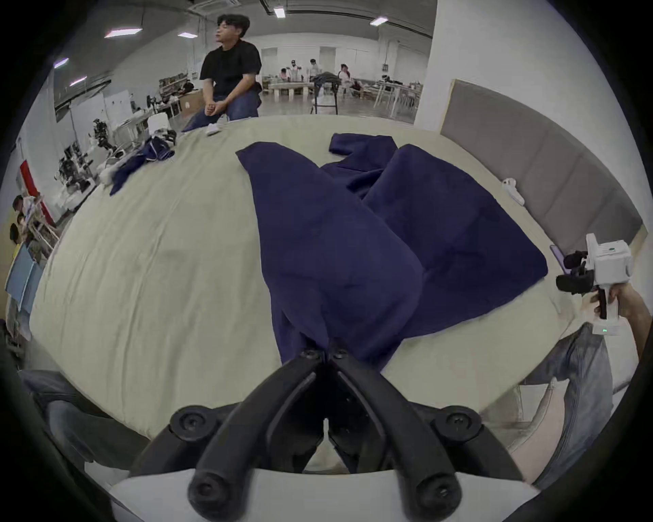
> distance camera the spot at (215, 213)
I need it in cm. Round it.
30
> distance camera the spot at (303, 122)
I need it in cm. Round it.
66
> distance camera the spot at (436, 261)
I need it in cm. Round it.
25
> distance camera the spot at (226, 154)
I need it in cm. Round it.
45
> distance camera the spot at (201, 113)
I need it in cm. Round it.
89
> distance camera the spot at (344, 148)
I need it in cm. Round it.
45
